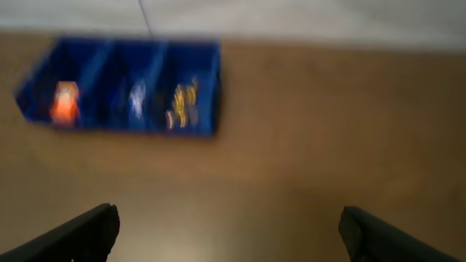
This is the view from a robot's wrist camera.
**Estimate the distance from the camera to the tray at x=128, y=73. Roughly is fine.**
The tray lies at roughly 47 centimeters from the camera.

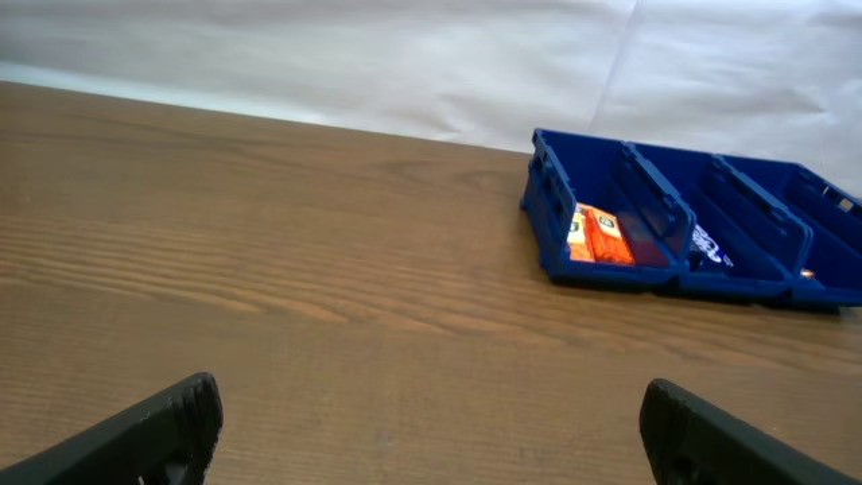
**Estimate the distance from the camera to the orange box at x=612, y=251. Roughly is fine.**
The orange box at x=612, y=251 lies at roughly 39 centimeters from the camera.

